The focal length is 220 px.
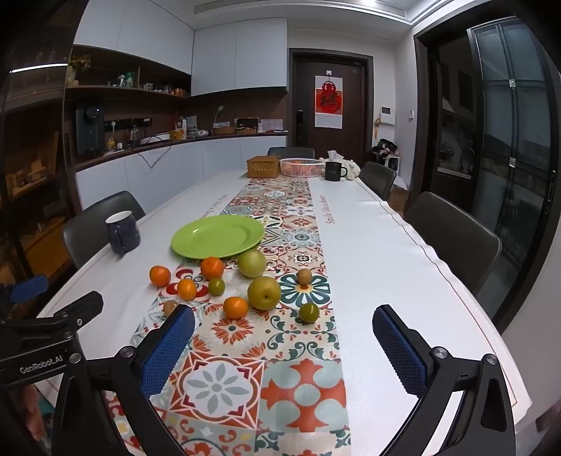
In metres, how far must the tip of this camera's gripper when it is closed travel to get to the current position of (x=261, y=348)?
0.156

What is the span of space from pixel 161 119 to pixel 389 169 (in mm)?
2237

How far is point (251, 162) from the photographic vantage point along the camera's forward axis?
1.079m

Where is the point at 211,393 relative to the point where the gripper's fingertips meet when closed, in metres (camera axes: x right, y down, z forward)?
(-0.080, 0.130, 0.056)

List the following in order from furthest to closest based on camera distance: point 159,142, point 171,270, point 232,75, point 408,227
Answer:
point 232,75, point 159,142, point 408,227, point 171,270

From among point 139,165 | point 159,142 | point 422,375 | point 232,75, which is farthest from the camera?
point 232,75

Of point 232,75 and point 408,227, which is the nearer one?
point 408,227

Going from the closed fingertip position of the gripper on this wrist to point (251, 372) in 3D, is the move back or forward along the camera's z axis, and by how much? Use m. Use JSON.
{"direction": "forward", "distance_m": 0.086}

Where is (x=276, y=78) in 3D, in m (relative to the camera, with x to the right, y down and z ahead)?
(-0.076, -1.605, 1.680)

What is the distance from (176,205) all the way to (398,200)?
2.064 m

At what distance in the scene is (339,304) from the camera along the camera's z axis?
0.318m

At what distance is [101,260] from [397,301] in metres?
0.660

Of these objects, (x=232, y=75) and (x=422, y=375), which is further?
(x=232, y=75)

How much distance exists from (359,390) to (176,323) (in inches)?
8.37

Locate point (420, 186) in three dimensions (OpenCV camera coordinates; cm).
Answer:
(133.5, -54.1, 176.9)

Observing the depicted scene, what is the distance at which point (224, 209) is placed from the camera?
27.26 inches

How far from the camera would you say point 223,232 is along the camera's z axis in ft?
1.719

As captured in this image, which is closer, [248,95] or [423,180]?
[423,180]

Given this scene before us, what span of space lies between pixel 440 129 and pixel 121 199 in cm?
238.0

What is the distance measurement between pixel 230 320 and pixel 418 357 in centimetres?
26.8

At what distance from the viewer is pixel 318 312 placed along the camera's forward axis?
280mm

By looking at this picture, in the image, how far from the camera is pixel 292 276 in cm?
38.1

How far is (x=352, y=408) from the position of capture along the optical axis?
0.170 m

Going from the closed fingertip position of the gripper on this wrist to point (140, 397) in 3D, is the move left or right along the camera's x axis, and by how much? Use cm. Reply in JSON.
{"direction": "left", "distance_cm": 4.4}

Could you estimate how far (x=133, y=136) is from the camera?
133.6cm

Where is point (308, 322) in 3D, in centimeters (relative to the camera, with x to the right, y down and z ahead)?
(3.3, 11.2, 28.5)

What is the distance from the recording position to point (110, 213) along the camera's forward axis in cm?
55.1
